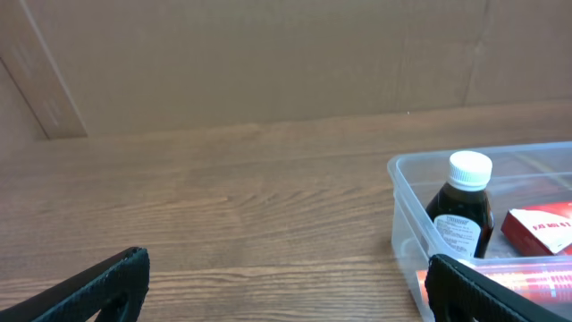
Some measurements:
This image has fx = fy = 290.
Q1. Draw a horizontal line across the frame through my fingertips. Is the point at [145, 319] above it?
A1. No.

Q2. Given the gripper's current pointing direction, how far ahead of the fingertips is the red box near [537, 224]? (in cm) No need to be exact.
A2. Roughly 15 cm.

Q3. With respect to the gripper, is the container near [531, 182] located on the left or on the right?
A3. Right.

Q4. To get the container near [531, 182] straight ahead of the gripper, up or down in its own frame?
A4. Down.

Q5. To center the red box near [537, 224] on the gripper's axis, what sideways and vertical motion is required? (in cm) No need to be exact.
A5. Right: 24 cm, down: 10 cm.

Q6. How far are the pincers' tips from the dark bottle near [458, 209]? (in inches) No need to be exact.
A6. Roughly 8 in.

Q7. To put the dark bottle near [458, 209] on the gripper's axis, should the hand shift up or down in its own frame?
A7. Down.

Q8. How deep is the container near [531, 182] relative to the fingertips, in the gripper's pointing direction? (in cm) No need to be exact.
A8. Roughly 18 cm.

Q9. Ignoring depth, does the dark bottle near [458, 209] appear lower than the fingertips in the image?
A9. No.

